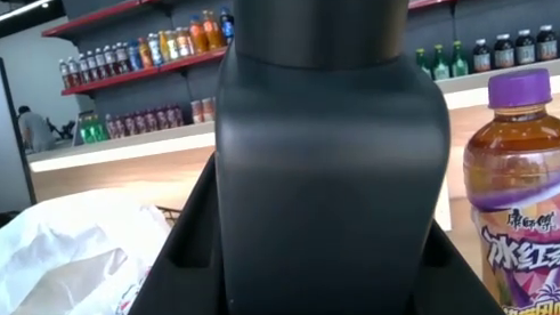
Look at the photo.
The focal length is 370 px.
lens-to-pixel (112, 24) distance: 2616 mm
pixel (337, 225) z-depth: 61 mm
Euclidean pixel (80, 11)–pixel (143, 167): 2563 mm
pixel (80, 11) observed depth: 2712 mm
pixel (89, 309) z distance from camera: 363 mm
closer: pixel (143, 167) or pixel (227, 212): pixel (227, 212)
